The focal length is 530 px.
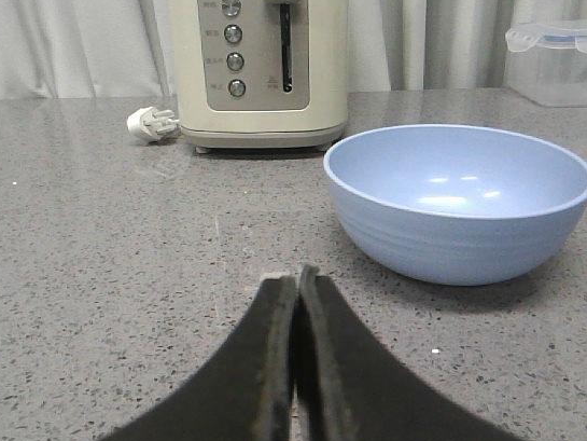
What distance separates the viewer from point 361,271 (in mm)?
289

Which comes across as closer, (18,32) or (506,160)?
(506,160)

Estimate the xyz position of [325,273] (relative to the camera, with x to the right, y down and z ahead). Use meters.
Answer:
(0.017, 0.028, 0.287)

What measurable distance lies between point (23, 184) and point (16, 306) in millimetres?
176

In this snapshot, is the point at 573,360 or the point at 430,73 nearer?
the point at 573,360

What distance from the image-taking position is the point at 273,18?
0.39m

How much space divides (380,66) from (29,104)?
0.44m

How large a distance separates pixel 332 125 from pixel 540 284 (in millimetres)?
218

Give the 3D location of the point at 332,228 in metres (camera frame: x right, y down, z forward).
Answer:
(0.025, 0.005, 0.335)

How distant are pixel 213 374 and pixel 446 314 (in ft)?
0.64

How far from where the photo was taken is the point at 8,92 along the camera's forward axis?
676 mm

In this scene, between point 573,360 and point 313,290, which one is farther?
point 573,360

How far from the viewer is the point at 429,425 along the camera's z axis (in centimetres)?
6.5

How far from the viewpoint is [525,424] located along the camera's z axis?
0.20 meters

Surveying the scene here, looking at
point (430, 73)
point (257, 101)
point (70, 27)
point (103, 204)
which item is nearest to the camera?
point (103, 204)

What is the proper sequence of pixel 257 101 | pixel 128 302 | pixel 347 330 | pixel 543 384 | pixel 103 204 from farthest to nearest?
pixel 257 101 → pixel 103 204 → pixel 128 302 → pixel 543 384 → pixel 347 330

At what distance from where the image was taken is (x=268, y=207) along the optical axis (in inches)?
14.33

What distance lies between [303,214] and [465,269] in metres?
0.14

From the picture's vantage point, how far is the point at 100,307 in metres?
0.26

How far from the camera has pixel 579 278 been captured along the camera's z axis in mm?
276

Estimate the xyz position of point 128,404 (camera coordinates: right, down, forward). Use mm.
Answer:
(-63, 70, 208)

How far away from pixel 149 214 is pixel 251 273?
0.11 m

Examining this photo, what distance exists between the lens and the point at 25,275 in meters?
0.29
